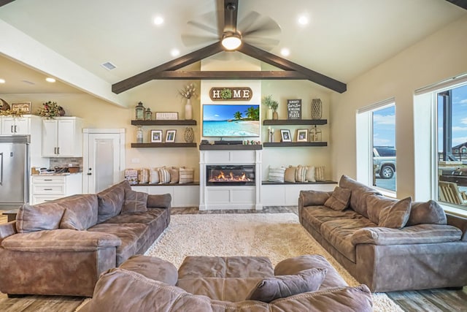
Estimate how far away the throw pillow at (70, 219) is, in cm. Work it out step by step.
Edges: (59, 226), (82, 226)
Actual span ≈ 24.5 cm
Apparent span = 82 − 59 = 23 px
Focal length ≈ 240 px
Distance = focal length × actual span / apparent span = 240 × 24.5 / 23 = 255.7 cm
